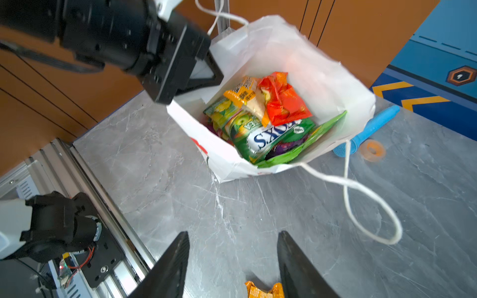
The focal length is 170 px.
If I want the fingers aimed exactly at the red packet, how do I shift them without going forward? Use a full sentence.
Along its own axes, the gripper should go toward the red packet by 8.3 cm to the right and 2.0 cm up.
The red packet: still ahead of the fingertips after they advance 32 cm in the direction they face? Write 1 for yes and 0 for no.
0
